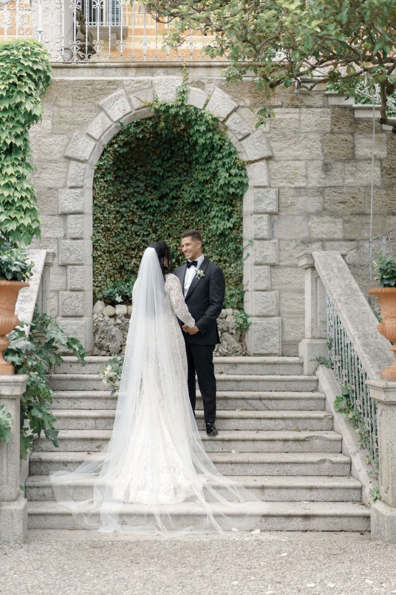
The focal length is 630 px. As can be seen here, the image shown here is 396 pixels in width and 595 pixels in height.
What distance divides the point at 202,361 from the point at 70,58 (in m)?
5.12

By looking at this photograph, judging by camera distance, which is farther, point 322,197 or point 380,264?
point 322,197

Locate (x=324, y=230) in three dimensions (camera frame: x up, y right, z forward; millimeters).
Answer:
(858, 1627, 8141)

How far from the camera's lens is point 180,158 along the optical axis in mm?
8969

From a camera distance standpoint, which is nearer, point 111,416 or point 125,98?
point 111,416

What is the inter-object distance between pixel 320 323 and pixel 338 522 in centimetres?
230

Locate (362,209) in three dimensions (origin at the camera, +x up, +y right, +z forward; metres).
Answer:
(1.13, 2.12, 8.16)

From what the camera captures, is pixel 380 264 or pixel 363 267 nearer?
pixel 380 264

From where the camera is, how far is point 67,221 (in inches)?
316

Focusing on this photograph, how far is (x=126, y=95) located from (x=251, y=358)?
378 centimetres

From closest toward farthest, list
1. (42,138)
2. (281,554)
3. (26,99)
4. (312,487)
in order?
(281,554), (312,487), (26,99), (42,138)

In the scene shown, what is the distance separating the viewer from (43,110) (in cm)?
611

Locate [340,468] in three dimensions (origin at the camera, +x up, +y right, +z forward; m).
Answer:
(-1.39, 1.15, 5.14)

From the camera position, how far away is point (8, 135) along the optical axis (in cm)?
614

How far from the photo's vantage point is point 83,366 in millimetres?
6680

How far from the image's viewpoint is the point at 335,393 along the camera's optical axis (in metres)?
5.91

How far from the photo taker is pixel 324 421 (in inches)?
225

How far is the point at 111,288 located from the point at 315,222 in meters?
2.80

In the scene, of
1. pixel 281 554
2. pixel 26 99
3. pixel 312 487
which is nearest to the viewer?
pixel 281 554

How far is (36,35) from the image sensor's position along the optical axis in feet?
27.2

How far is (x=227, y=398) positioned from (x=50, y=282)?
124 inches

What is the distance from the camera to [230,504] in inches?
182

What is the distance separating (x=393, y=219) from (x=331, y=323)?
8.61ft
